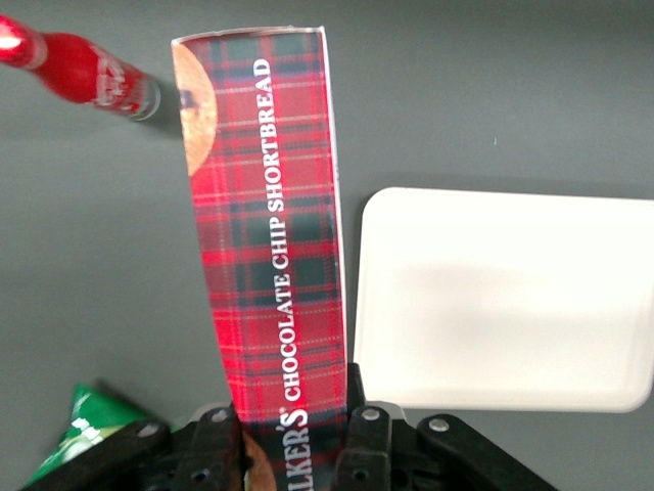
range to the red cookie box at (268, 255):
105 mm
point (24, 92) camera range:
425 mm
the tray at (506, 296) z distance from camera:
496 mm
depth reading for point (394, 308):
492 mm
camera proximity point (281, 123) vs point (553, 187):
point (281, 123)
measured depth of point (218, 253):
104 mm
